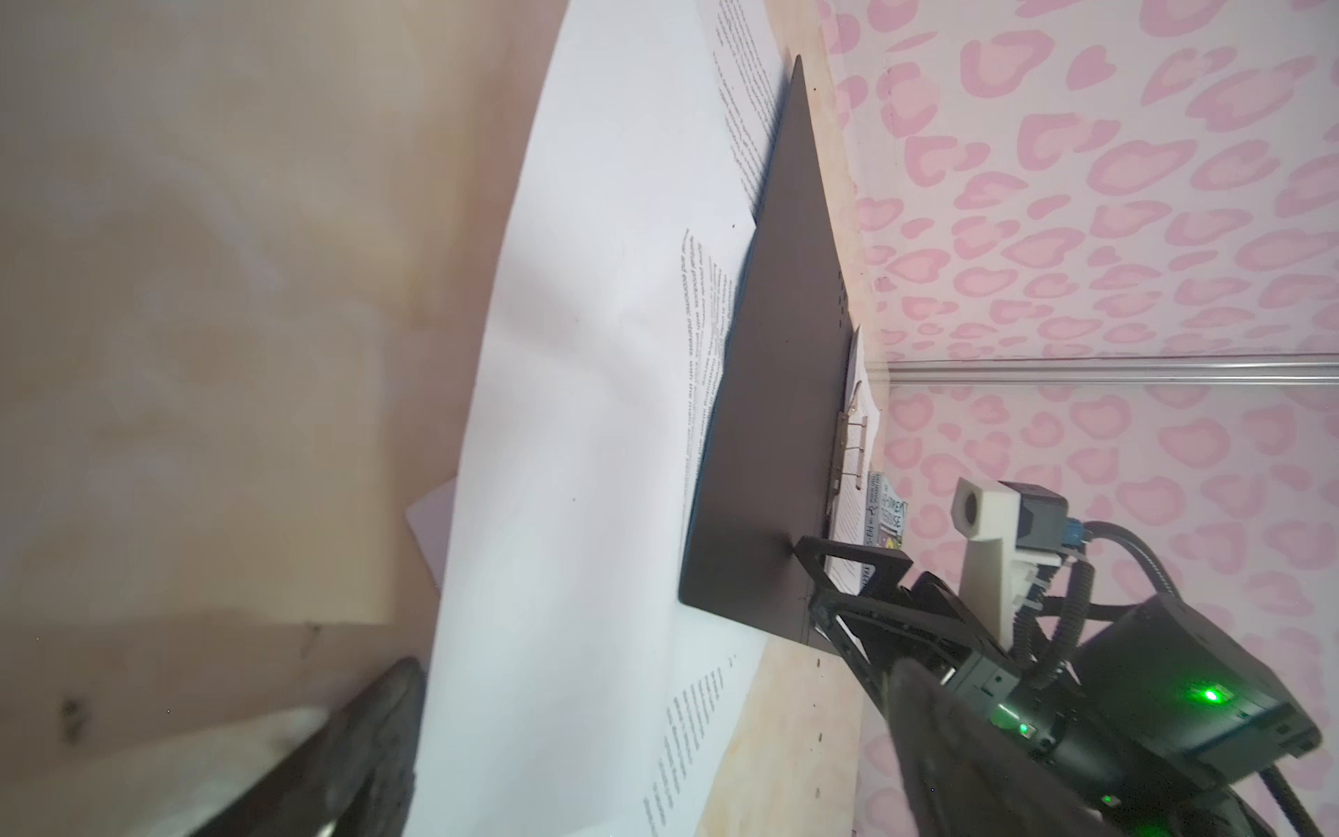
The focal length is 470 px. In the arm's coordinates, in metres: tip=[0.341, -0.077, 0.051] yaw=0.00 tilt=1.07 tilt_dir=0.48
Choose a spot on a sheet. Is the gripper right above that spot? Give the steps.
Sheet: pixel (551, 675)
Where the gripper would land: (500, 633)
Error right in the picture ≈ 0.018 m
Error up in the picture ≈ -0.018 m
Picture right, in the arm's axes = (cos(yaw), sin(yaw)) = (cos(0.00), sin(0.00)) = (1.000, 0.000)
Picture up, in the arm's axes = (-sin(yaw), cos(yaw)) = (0.000, 1.000)
Move = error right × picture right + error up × picture up = 0.018 × (1.000, 0.000) + (-0.018) × (0.000, 1.000) = (0.018, -0.018) m
New position = tip + move = (0.341, -0.077) + (0.018, -0.018) = (0.359, -0.095) m
Length of the move = √(0.018² + (-0.018)²) = 0.025 m
Lined up (within 0.02 m)? 0.025 ≥ 0.02, so no
